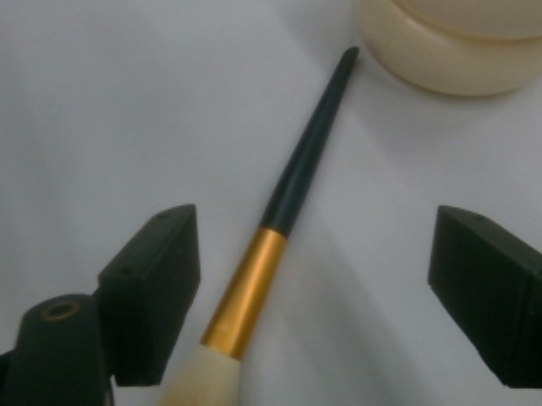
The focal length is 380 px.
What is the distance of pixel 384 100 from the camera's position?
7.03 inches

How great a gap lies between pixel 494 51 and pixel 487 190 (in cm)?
5.6

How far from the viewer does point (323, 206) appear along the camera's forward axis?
0.513 feet

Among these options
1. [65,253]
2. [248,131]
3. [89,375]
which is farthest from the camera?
[248,131]

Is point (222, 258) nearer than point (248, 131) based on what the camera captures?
Yes

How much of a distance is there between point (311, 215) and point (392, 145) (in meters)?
0.051

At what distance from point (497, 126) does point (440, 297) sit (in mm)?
115

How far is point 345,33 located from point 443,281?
150 mm

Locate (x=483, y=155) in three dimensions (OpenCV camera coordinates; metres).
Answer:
(0.094, -0.021, 0.165)

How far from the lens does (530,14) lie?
0.130 m

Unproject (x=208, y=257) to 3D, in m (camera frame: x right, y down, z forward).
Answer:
(-0.024, 0.021, 0.149)

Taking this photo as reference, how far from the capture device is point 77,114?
0.586ft

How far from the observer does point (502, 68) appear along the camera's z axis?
15.5 centimetres

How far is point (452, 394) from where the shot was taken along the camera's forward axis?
0.126 meters

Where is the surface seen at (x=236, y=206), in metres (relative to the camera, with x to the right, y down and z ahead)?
(-0.014, 0.001, 0.157)

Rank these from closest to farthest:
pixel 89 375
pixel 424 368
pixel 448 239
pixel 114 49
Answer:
pixel 89 375 < pixel 448 239 < pixel 424 368 < pixel 114 49

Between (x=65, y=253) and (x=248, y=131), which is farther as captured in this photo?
(x=248, y=131)

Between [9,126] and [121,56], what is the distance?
61mm

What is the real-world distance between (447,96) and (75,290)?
0.182m

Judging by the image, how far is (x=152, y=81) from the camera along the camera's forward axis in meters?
0.186

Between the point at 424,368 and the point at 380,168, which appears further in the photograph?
the point at 380,168

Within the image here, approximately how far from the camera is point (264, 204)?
0.158 m

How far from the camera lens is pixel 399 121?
173 mm
